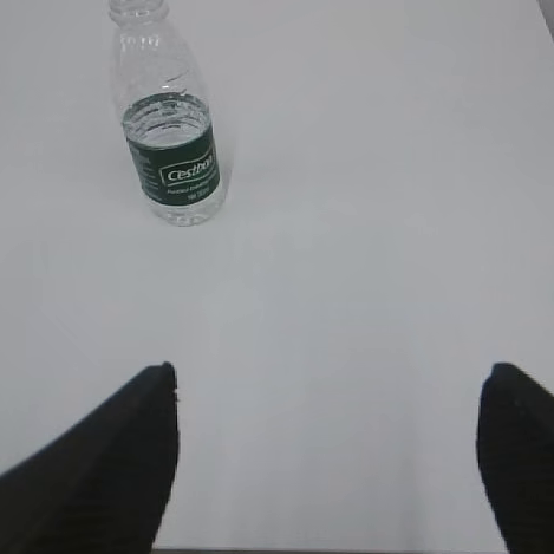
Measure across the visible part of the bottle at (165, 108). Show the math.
Real size ≈ 5.7 cm
Edges: (120, 120), (207, 98)
Apparent size = √((207 − 120)² + (120 − 98)²) = 90 px
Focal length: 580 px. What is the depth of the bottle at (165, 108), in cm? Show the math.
Depth = focal length × real size / apparent size = 580 × 5.7 / 90 = 36.7 cm
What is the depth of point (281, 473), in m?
0.324
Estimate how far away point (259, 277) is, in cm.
40.9
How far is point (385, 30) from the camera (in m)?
0.606
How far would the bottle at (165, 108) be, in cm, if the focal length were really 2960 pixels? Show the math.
Depth = focal length × real size / apparent size = 2960 × 5.7 / 90 = 187.5 cm
